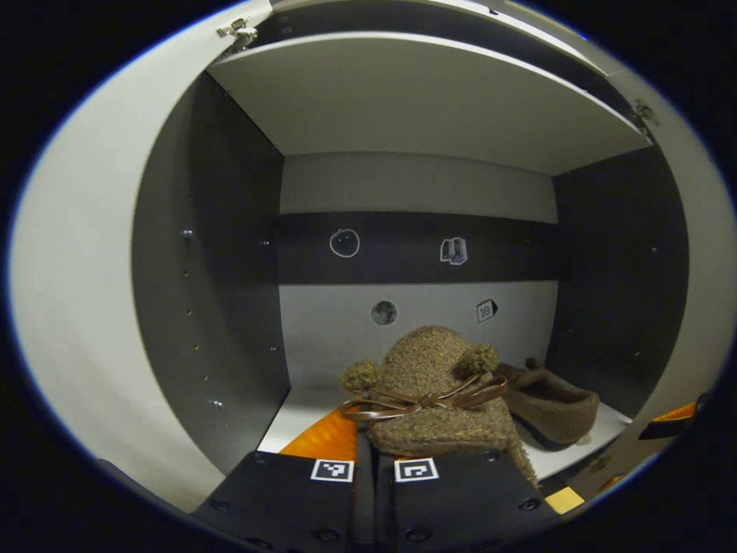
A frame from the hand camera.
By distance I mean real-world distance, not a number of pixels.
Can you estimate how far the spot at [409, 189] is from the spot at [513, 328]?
30.7 cm.
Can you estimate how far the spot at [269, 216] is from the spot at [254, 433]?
31.2 cm.
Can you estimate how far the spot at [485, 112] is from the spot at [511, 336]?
38.2 cm.
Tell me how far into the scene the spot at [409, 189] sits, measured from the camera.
33.7 cm.
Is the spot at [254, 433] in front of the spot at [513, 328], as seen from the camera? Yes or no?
Yes.
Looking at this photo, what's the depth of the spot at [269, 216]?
30.6 cm.
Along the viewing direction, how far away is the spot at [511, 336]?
35.5 cm.
